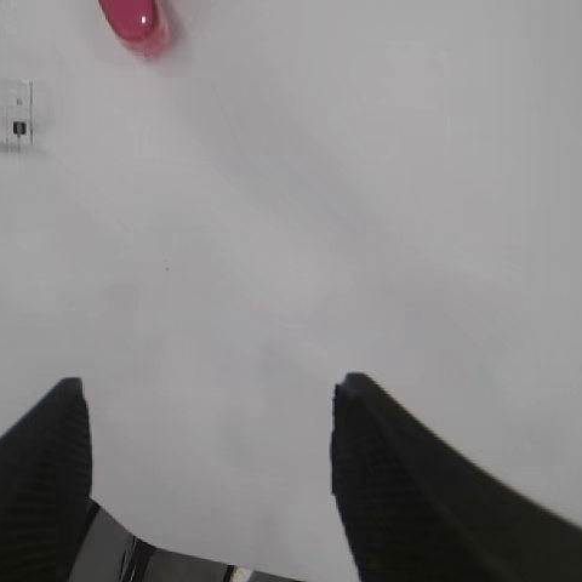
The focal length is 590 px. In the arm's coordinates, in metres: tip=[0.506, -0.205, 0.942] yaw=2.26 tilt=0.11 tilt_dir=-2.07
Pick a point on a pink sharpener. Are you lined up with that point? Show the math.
Pink sharpener: pixel (136, 22)
Going straight down, the gripper lands at: (215, 217)
Offset right in the image ≈ -0.027 m
Offset up in the image ≈ 0.078 m
Image right, in the arm's axes = (cos(yaw), sin(yaw)) = (cos(2.26), sin(2.26)) = (-0.636, 0.772)
Image up, in the arm's axes = (-sin(yaw), cos(yaw)) = (-0.772, -0.636)
Move = offset right · image right + offset up · image up = -0.027 · (-0.636, 0.772) + 0.078 · (-0.772, -0.636) = (-0.043, -0.070) m
New position = tip + move = (0.506, -0.205) + (-0.043, -0.070) = (0.463, -0.275) m
Distance to move = √((-0.043)² + (-0.070)²) = 0.082 m
Lined up (within 0.02 m)? 0.082 ≥ 0.02, so no
